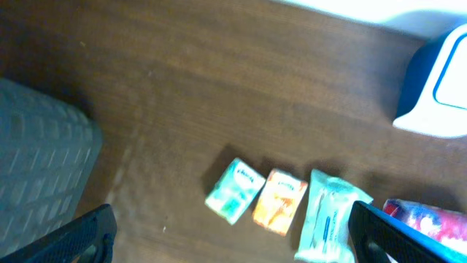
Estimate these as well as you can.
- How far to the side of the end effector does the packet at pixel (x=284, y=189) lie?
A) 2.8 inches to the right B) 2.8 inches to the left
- A
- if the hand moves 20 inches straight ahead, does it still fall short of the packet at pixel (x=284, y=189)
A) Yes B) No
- B
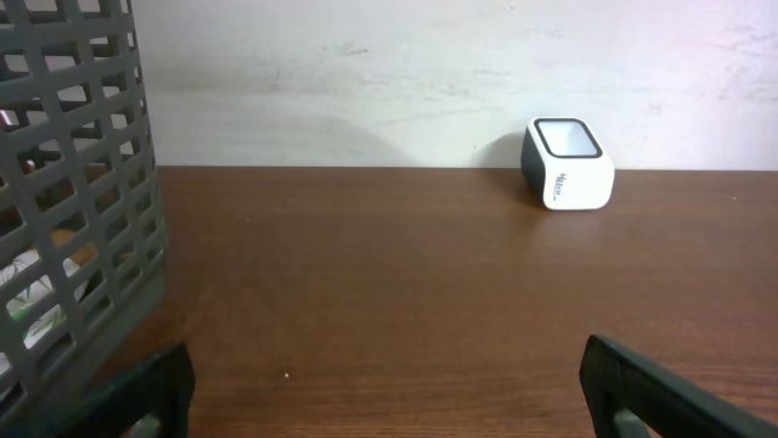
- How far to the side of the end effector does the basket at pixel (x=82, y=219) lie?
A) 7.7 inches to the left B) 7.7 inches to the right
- A
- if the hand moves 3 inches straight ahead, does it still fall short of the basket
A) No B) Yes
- B
